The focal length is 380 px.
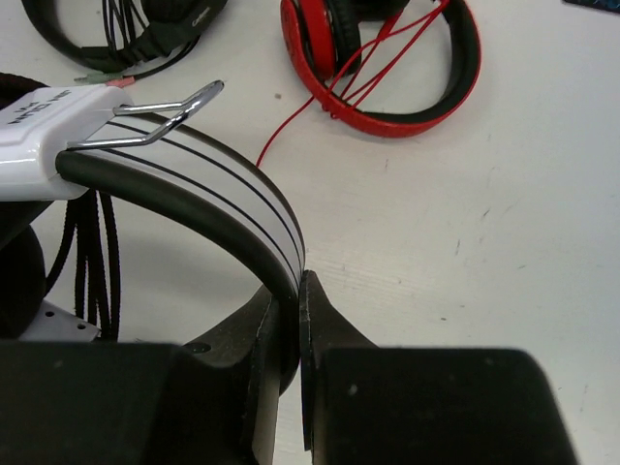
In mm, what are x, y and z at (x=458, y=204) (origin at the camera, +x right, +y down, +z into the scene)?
(144, -32, 367)

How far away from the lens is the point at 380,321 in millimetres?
346

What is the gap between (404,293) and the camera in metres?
0.351

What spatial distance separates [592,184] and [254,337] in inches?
16.60

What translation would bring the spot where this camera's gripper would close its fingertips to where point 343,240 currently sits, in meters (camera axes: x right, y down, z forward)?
(0.037, -0.014, 0.208)

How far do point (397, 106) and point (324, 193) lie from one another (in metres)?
0.117

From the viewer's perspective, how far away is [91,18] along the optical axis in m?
0.384

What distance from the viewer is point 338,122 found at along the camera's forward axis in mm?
377

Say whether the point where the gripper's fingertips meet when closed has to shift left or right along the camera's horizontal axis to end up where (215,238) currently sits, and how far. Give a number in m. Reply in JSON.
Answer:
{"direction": "left", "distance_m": 0.018}

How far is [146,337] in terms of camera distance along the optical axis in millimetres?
337

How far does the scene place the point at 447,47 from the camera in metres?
0.391

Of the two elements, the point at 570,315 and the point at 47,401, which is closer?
the point at 47,401

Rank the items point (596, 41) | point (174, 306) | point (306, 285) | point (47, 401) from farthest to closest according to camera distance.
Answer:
1. point (596, 41)
2. point (174, 306)
3. point (306, 285)
4. point (47, 401)

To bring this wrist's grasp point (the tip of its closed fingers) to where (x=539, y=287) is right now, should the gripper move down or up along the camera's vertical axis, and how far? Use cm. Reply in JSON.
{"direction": "down", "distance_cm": 3.0}

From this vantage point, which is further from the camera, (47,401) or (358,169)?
(358,169)

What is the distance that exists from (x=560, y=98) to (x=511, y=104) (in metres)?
0.054

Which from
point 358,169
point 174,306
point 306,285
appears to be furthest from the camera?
point 358,169

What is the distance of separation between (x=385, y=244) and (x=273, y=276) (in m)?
0.265

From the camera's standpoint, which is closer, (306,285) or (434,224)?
(306,285)

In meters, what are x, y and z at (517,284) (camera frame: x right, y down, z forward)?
(0.196, 0.044, 0.356)

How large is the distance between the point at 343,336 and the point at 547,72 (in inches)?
17.31

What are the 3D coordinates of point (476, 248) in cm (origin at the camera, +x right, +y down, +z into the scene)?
(15.8, 1.0, 36.0)

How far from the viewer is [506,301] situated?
0.353 m

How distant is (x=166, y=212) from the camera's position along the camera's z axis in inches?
3.63

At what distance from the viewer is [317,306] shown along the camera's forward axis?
10.4cm

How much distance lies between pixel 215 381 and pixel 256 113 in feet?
1.185

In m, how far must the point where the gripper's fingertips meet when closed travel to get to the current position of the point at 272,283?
0.044
